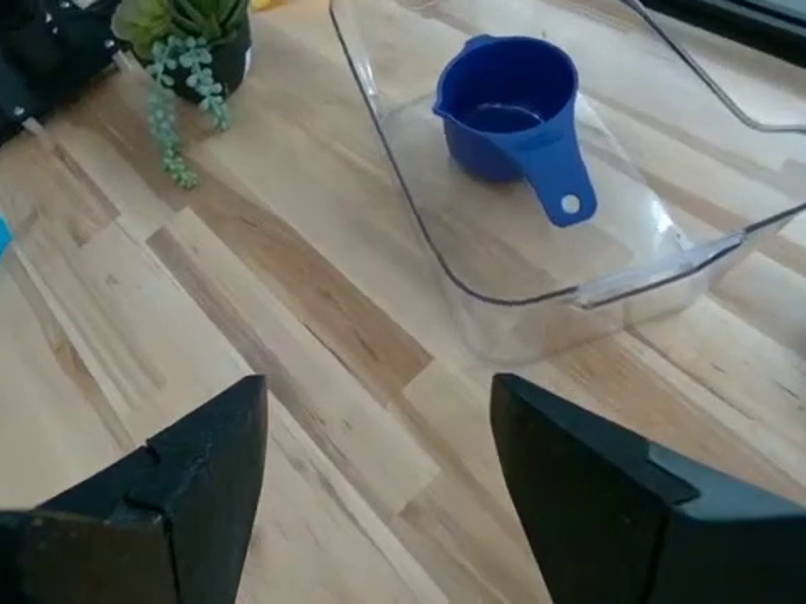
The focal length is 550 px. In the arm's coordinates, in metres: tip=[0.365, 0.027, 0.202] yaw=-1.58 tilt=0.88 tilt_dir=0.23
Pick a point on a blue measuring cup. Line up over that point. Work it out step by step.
Blue measuring cup: at (509, 81)
Spot straight below the gripper: (462, 520)
Gap right in the image ≈ 0.064 m
Gap up in the image ≈ 0.291 m
Image right, in the arm's axes = (cos(yaw), sin(yaw)) = (cos(-1.58), sin(-1.58)) = (-0.009, -1.000)
Image up, in the arm's axes = (-sin(yaw), cos(yaw)) = (1.000, -0.009)
Move = gap right × image right + gap up × image up = 0.064 × (-0.009, -1.000) + 0.291 × (1.000, -0.009) = (0.290, -0.067) m
New position = tip + move = (0.365, 0.027) + (0.290, -0.067) = (0.655, -0.040) m
Distance to move = √(0.290² + (-0.067)²) = 0.298 m
Lined up before the move (within 0.02 m)? 0.298 ≥ 0.02, so no
